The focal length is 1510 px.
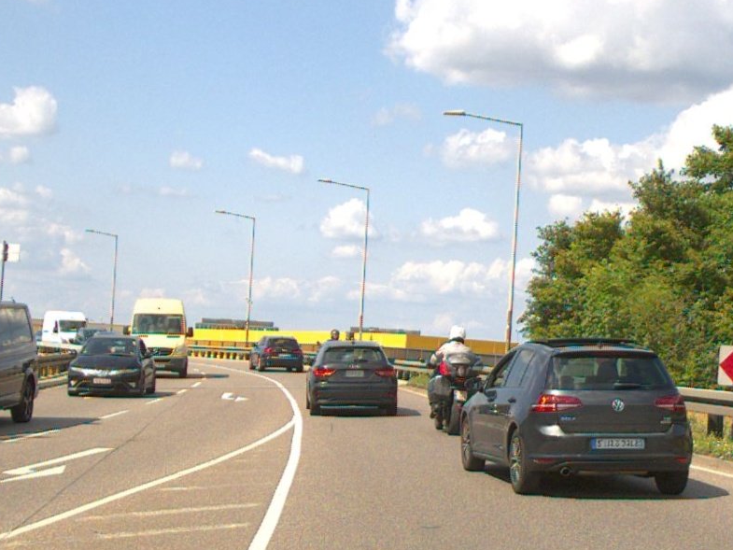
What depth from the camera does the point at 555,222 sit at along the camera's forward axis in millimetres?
50378

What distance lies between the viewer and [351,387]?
28.2 metres

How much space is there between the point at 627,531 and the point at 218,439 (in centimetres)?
1142

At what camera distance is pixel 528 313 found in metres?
51.0

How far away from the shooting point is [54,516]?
1272 cm

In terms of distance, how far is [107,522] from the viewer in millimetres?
12422

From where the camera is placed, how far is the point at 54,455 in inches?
754

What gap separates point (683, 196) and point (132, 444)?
29.5 metres

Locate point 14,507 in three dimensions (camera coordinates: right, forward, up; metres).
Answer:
(-3.11, 13.41, -1.96)

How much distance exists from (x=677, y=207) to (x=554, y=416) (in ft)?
115

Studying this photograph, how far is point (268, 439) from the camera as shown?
22568 mm

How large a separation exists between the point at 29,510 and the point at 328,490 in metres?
3.13

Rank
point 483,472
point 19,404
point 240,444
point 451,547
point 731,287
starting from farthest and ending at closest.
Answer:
point 731,287, point 19,404, point 240,444, point 483,472, point 451,547

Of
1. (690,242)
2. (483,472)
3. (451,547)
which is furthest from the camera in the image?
(690,242)

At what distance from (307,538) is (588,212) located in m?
37.1

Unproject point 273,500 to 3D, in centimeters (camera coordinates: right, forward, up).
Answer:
(-87, 1398, -200)

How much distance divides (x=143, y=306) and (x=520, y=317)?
1312 cm

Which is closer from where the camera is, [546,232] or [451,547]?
[451,547]

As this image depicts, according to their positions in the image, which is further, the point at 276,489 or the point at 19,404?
the point at 19,404

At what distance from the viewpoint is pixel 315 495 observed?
14.5 m

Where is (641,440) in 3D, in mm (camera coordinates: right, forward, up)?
(2516, 13682, -1442)

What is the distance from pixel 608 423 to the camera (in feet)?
45.1
